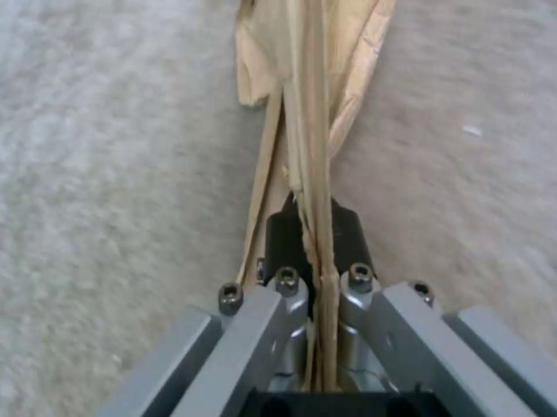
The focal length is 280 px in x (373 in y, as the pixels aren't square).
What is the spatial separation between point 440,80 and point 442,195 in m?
0.04

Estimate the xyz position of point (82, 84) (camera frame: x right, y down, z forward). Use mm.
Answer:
(-98, -46, 138)

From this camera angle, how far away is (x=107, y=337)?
0.396 feet

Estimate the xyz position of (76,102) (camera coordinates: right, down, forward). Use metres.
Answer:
(-0.100, -0.039, 0.137)

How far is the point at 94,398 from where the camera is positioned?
0.389 feet

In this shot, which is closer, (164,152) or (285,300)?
(285,300)

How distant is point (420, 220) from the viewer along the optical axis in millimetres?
127

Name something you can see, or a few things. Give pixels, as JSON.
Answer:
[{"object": "folded paper", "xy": [313, 105]}]

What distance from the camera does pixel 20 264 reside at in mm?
126

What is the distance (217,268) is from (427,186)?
0.10 metres

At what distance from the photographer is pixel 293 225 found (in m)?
0.11

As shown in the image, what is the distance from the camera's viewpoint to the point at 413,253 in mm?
125

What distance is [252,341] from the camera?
0.226 ft

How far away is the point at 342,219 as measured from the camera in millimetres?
114

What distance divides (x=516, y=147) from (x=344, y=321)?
0.362ft

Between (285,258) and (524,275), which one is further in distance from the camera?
(524,275)

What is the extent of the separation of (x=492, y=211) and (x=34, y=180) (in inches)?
8.38
